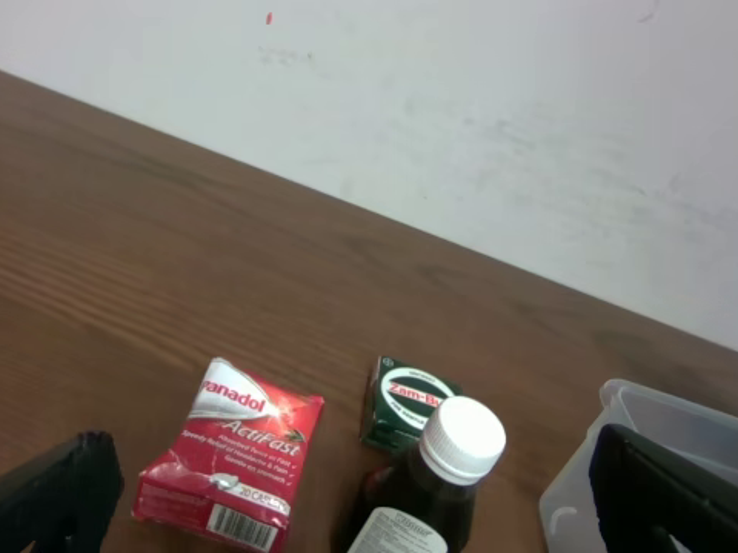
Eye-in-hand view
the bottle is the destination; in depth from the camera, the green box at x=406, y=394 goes closer
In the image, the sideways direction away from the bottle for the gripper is left.
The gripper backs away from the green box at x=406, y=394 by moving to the left.
